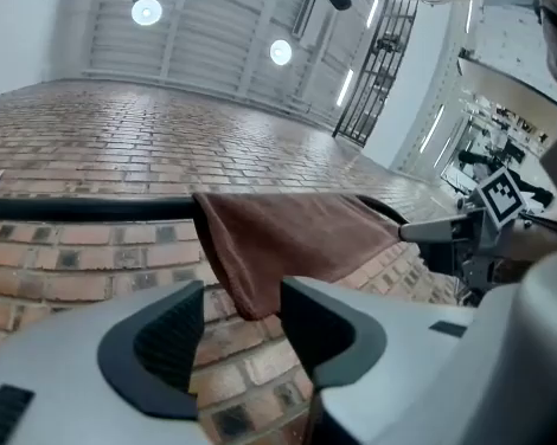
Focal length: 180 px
pixel x=392, y=162/pixel x=95, y=97 farther from lens = pixel x=392, y=162
pixel x=399, y=172/pixel x=148, y=47 farther from lens = pixel x=399, y=172
pixel x=386, y=94/pixel x=100, y=175 farther from lens = pixel x=386, y=94
pixel x=100, y=175 distance from pixel x=399, y=172 = 15.1 feet
